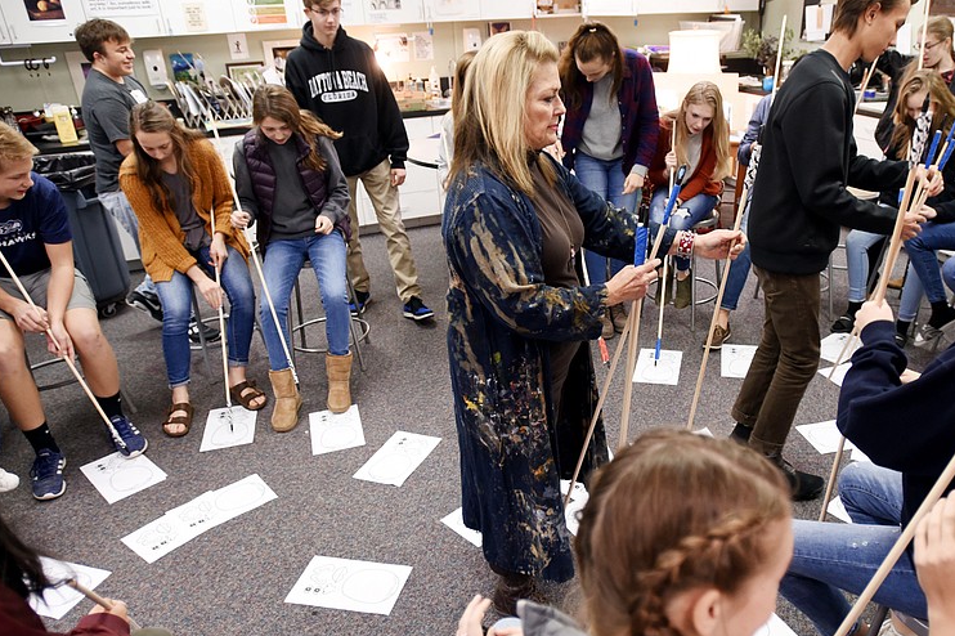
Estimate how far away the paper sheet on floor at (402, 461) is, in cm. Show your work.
Edge pixels: (353, 477), (440, 438)
Real span ≈ 37.8 cm
Apparent span = √((440 − 353)² + (477 − 438)²) = 95 px
Focal length ≈ 710 px
Depth = focal length × real span ÷ apparent span = 710 × 37.8 ÷ 95 = 282.5 cm
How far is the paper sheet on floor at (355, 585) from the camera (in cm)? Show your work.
Edge pixels: (285, 602), (411, 567)
Real span ≈ 40.8 cm
Apparent span = √((411 − 285)² + (602 − 567)²) = 131 px
Depth = focal length × real span ÷ apparent span = 710 × 40.8 ÷ 131 = 221.1 cm
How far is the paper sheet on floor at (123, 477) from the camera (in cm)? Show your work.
Edge pixels: (81, 469), (166, 477)
Real span ≈ 33.5 cm
Apparent span = √((166 − 81)² + (477 − 469)²) = 85 px
Depth = focal length × real span ÷ apparent span = 710 × 33.5 ÷ 85 = 279.8 cm
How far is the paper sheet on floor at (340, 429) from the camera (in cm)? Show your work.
Edge pixels: (310, 435), (362, 425)
Real span ≈ 22.4 cm
Apparent span = √((362 − 310)² + (435 − 425)²) = 53 px
Depth = focal length × real span ÷ apparent span = 710 × 22.4 ÷ 53 = 300.1 cm
